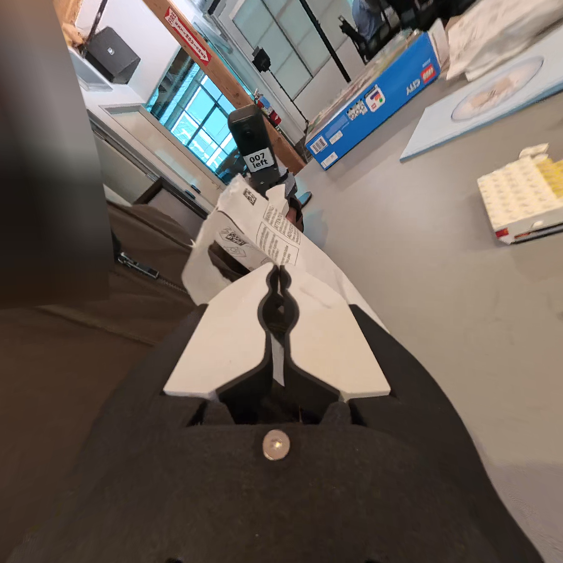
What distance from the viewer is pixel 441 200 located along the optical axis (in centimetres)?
24.9

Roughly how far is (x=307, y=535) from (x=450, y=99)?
1.659 feet

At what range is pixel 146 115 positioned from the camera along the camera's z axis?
3.502 m

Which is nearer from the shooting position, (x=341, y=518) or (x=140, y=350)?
(x=341, y=518)

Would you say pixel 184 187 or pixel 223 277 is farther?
pixel 184 187

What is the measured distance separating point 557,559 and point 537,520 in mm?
11

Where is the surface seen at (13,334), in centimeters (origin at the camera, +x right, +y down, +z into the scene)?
(-19.4, 3.9, 17.1)

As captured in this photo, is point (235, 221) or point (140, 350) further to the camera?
point (140, 350)

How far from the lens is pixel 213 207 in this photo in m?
3.485

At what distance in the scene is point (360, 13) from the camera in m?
3.064

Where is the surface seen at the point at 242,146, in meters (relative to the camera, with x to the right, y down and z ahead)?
(-0.054, -0.185, 0.325)

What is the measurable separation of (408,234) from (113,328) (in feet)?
0.995

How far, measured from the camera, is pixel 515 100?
0.815ft

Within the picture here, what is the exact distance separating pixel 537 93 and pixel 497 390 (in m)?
0.291

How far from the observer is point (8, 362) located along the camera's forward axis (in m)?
0.160

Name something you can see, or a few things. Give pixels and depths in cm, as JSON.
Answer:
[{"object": "blue box", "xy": [374, 103], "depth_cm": 47.1}, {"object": "bag", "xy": [268, 237], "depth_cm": 14.7}, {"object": "light-blue booklet", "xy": [475, 103], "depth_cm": 30.0}]

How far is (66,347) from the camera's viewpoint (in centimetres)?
18.4

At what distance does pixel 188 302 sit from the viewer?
26.6 cm
